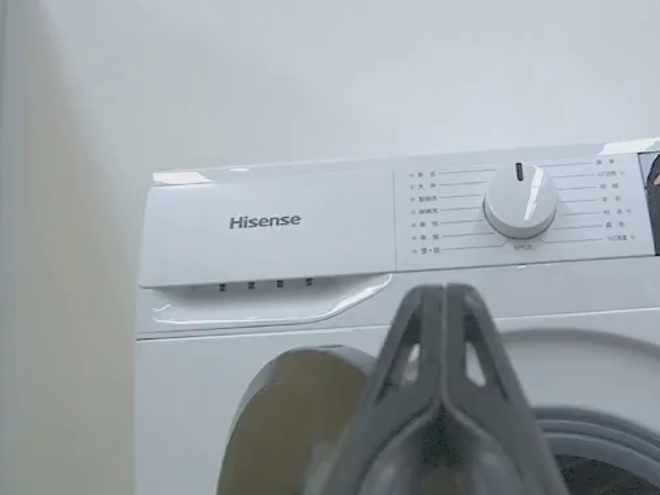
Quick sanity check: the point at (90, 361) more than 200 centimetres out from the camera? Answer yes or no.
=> no
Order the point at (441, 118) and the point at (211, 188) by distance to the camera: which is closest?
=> Comparing the point at (441, 118) and the point at (211, 188), the smaller distance from the camera belongs to the point at (211, 188).
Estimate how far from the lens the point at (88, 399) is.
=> The point at (88, 399) lies at roughly 108.9 centimetres from the camera.
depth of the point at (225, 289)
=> The distance between the lens and the point at (225, 289) is 51.2 centimetres.
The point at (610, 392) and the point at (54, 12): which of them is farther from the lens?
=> Checking the point at (610, 392) against the point at (54, 12), the farther from the camera turns out to be the point at (54, 12).
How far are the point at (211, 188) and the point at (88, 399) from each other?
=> The segment joining the point at (211, 188) and the point at (88, 399) has a length of 68.6 centimetres.
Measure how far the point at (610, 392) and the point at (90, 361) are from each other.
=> The 3D distance between the point at (610, 392) and the point at (90, 361) comes to 87.3 centimetres.
